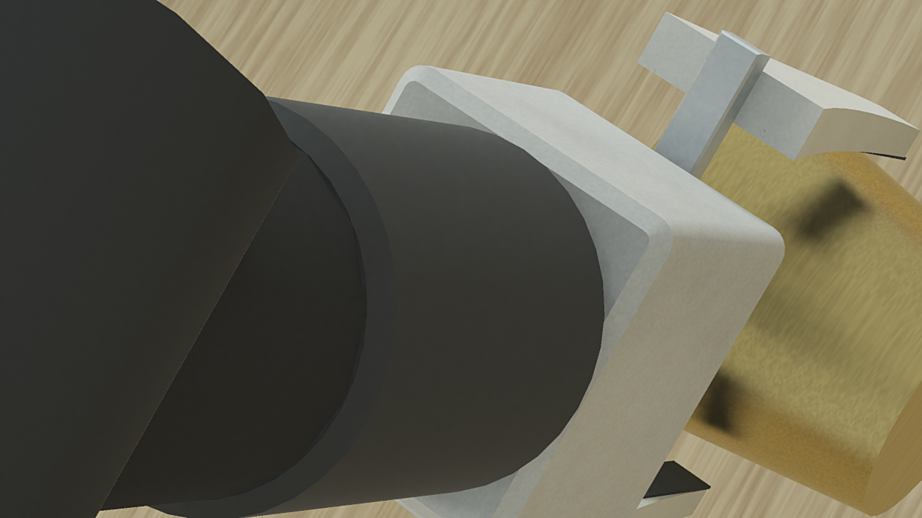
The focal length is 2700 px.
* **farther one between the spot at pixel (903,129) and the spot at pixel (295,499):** spot at pixel (903,129)
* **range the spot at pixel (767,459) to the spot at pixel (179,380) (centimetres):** 28.8
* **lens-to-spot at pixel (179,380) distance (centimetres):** 32.9
